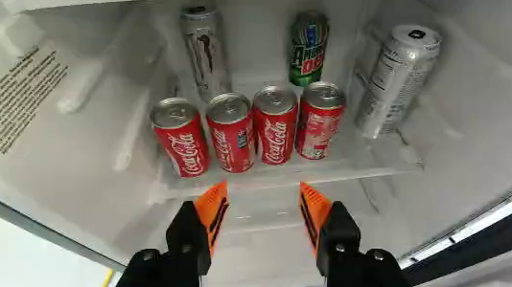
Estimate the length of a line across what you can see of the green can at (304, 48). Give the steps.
Physical span ≈ 6.6 cm
Endpoints: (288, 47), (325, 50)
Apparent span = sqrt((325 - 288)^2 + (50 - 47)^2) = 37 px
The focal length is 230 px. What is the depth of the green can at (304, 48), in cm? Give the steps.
Distance from the camera = focal length * physical span / apparent span = 230 * 6.6 / 37 = 41.0 cm
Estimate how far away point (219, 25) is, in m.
0.340
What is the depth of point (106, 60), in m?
0.243
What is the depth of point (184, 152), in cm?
28.7
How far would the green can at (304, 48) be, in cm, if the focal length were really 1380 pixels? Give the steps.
Distance from the camera = focal length * physical span / apparent span = 1380 * 6.6 / 37 = 246.2 cm
